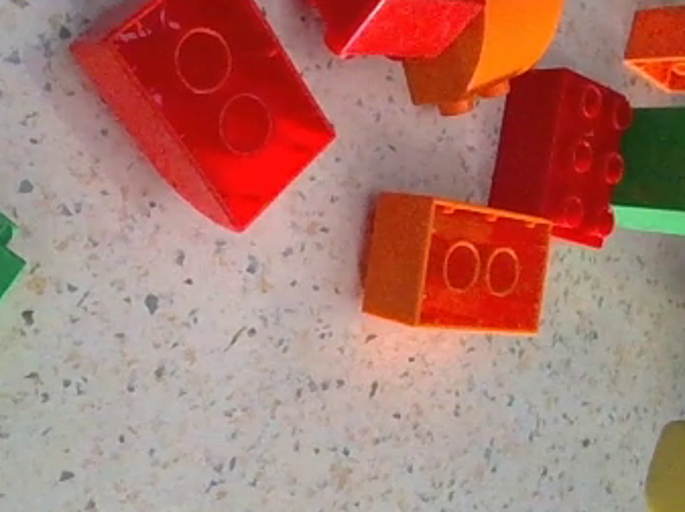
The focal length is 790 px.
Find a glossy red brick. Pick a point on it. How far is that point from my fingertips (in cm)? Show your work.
Where the fingertips would meet: at (256, 458), depth: about 9.3 cm
Glossy red brick: at (559, 167), depth: about 22.2 cm
Ahead = object depth - fingertip depth = 22.2 - 9.3 = 12.9 cm
Right of the fingertips: about 8.7 cm
Down from the fingertips: about -3.4 cm
Distance = sqrt(ahead^2 + right^2 + down^2) = sqrt(12.9^2 + 8.7^2 + (-3.4)^2) = 15.9 cm
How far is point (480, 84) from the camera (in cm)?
20.1
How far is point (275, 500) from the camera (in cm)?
19.6
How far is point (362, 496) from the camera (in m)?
0.213
